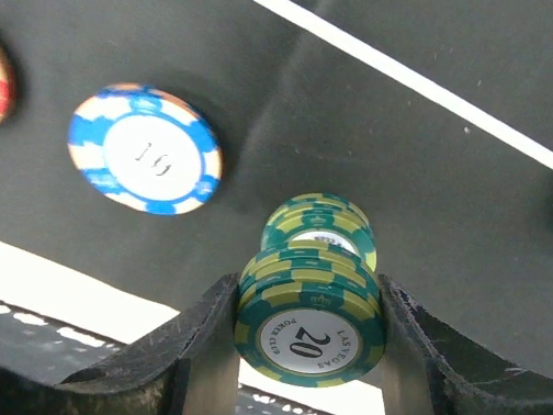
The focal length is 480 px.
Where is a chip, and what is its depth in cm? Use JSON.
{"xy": [146, 155], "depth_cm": 14.3}
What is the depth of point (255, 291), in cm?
12.4
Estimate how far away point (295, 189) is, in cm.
16.6
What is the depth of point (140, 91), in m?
0.137
